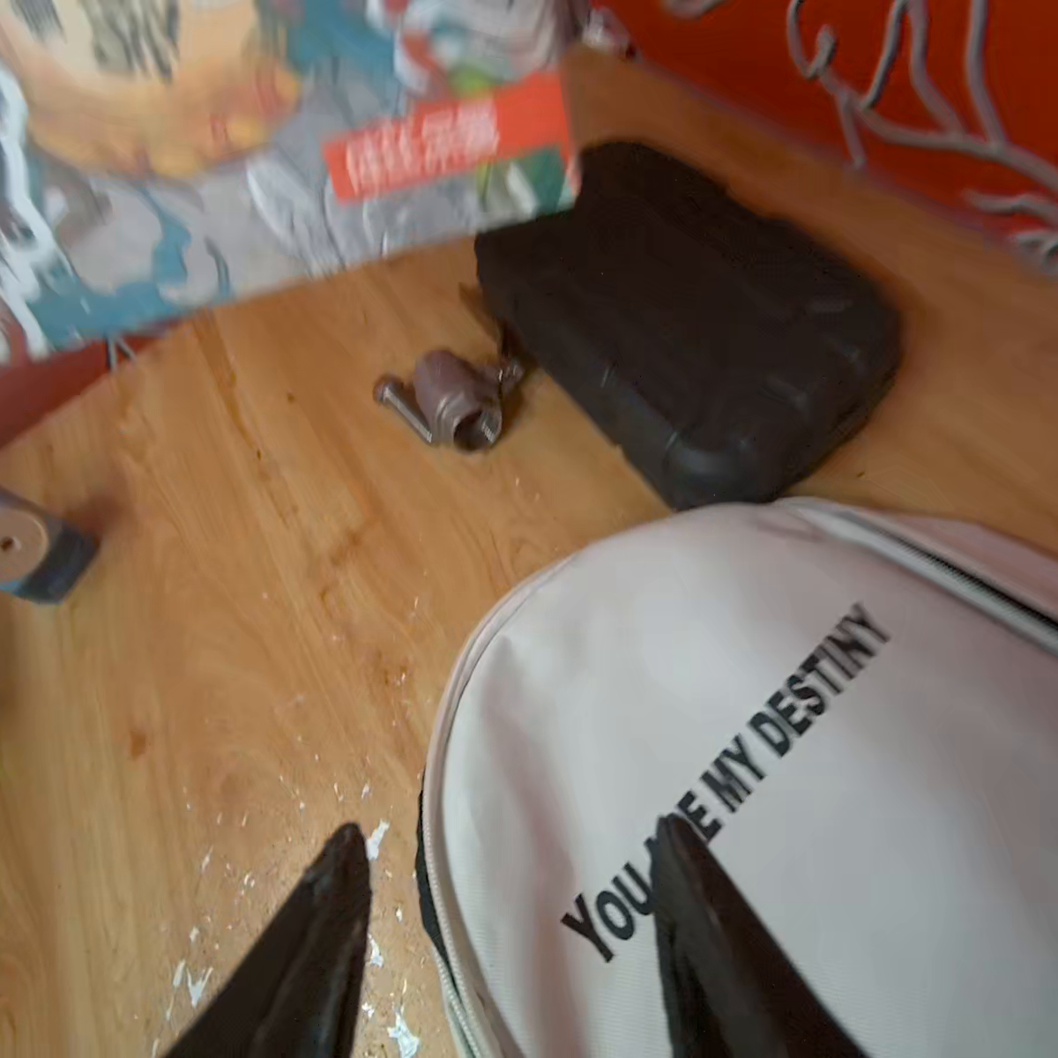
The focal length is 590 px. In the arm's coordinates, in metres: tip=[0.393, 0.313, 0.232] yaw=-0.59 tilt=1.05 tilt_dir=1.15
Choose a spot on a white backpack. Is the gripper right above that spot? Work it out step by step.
White backpack: pixel (1004, 787)
Going straight down, the gripper lands at: (631, 891)
Error right in the picture: about 0.142 m
Error up in the picture: about 0.031 m
Picture right, in the arm's axes = (cos(yaw), sin(yaw)) = (cos(-0.59), sin(-0.59)) = (0.831, -0.556)
Picture up, in the arm's axes = (-sin(yaw), cos(yaw)) = (0.556, 0.831)
Move = error right * picture right + error up * picture up = 0.142 * (0.831, -0.556) + 0.031 * (0.556, 0.831) = (0.135, -0.053) m
New position = tip + move = (0.393, 0.313) + (0.135, -0.053) = (0.528, 0.260) m
Distance to move = sqrt(0.135^2 + (-0.053)^2) = 0.145 m
Lined up (within 0.02 m)? 0.145 >= 0.02, so no
